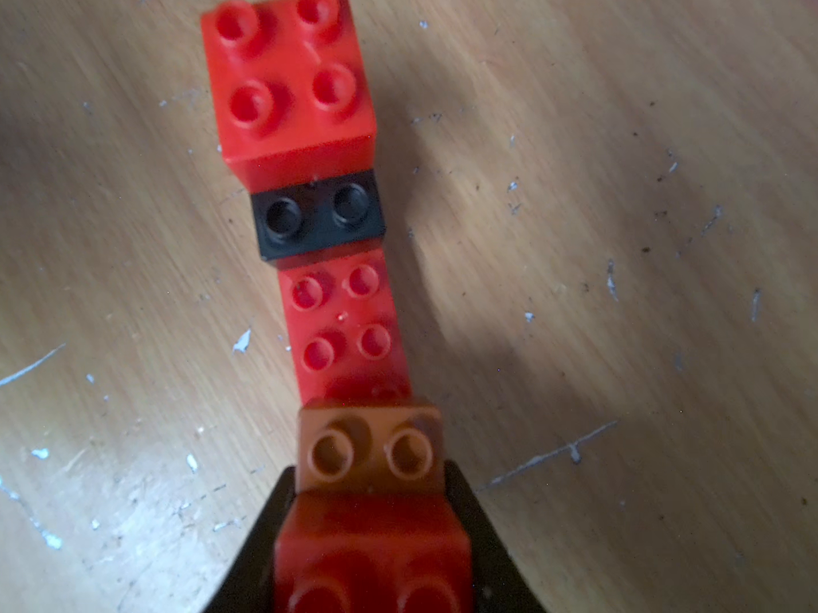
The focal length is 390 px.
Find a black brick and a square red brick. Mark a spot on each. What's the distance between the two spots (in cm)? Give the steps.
Black brick: pixel (317, 219), depth ≈ 9.1 cm
Square red brick: pixel (288, 82), depth ≈ 7.9 cm
Gap in the image plane ≈ 2.5 cm
Depth gap = 9.1 − 7.9 = 1.2 cm
Distance = √(gap in the image plane² + depth gap²) = √(2.5² + 1.2²) = 2.8 cm
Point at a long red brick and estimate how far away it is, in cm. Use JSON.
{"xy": [346, 325], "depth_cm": 9.5}
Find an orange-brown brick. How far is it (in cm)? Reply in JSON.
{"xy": [372, 448], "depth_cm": 7.4}
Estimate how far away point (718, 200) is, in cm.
13.8
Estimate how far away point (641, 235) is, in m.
0.14
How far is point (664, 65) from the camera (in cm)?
14.4
